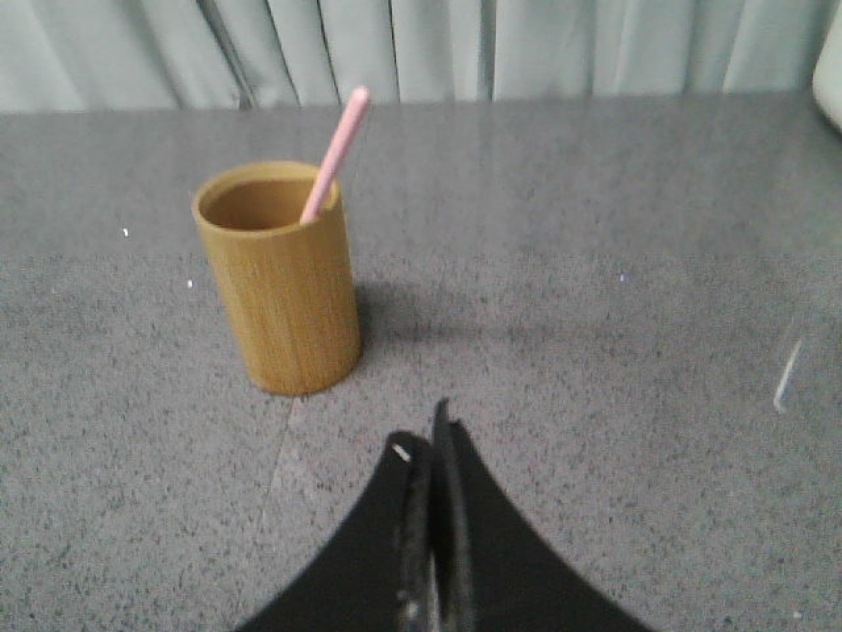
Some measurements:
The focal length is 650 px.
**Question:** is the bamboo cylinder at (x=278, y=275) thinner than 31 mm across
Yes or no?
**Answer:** No

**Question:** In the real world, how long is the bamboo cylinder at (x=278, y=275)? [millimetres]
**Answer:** Approximately 145 mm

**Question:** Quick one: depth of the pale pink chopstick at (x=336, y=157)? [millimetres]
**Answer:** Approximately 309 mm

